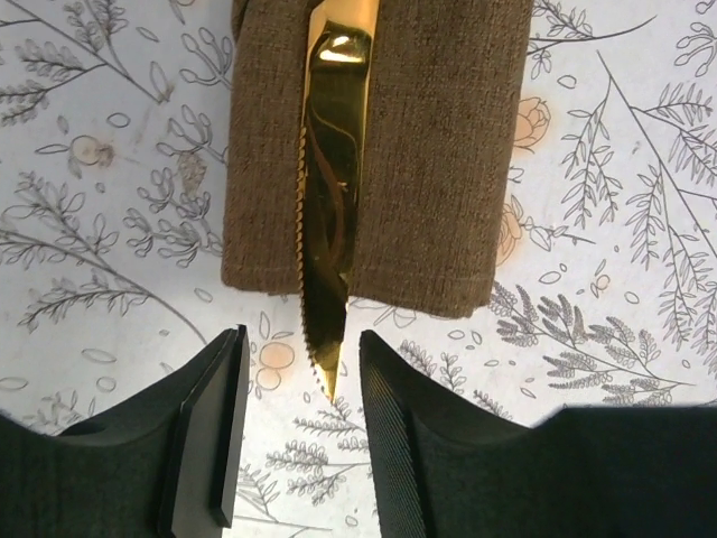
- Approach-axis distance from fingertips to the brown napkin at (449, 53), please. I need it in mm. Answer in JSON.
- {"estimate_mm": 46}
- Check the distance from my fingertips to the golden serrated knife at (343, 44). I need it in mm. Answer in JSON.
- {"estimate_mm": 84}
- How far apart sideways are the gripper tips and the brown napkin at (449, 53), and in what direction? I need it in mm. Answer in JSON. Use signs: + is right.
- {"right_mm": 40}
